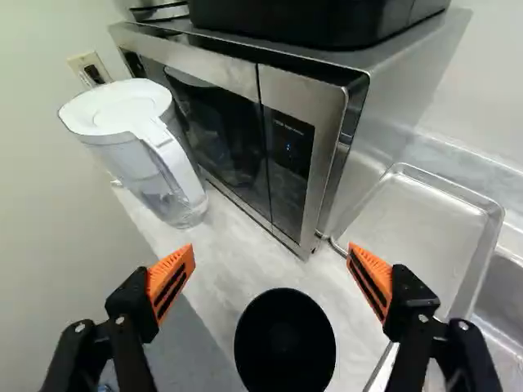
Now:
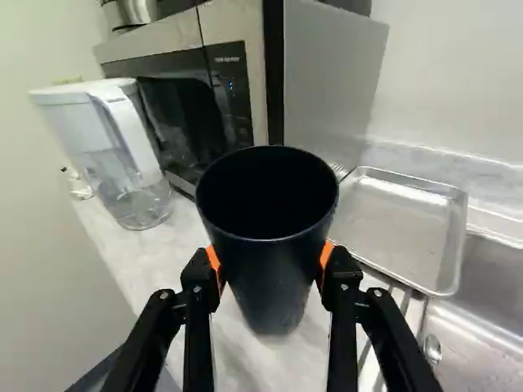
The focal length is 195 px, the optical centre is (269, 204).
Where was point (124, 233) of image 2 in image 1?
[171, 231]
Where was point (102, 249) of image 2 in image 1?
[155, 246]
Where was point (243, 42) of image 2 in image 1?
[312, 126]
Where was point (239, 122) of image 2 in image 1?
[292, 176]
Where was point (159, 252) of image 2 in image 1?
[205, 253]
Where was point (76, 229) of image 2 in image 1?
[117, 206]
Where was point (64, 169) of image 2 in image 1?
hidden
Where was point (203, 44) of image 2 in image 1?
[260, 102]
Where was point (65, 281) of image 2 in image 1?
[115, 247]
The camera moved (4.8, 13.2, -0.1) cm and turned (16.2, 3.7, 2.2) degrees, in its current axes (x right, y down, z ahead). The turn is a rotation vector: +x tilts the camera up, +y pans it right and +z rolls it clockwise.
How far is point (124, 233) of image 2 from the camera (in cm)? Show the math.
Same point in image 1: (171, 231)
Lens distortion: small
With the camera's turn undone = (171, 231) rotated by (-16.2, -3.7, -2.2) degrees = (147, 298)
Parallax in y = 298 - 233 = 65 px
Pixels from centre = 298 - 204 = 94 px
Depth = (focal length × move down - pixels from centre × move ahead) / parallax = (195 × 13.2 - 94 × (-0.1)) / 65 = (2574 - (-9.4)) / 65 = 2583.4 / 65 = 39.7 cm
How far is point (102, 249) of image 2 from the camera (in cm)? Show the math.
Same point in image 1: (155, 246)
Lens distortion: small
With the camera's turn undone = (155, 246) rotated by (-16.2, -3.7, -2.2) degrees = (126, 318)
Parallax in y = 318 - 249 = 69 px
Pixels from centre = 318 - 204 = 114 px
Depth = (focal length × move down - pixels from centre × move ahead) / parallax = (195 × 13.2 - 114 × (-0.1)) / 69 = (2574 - (-11.4)) / 69 = 2585.4 / 69 = 37.5 cm
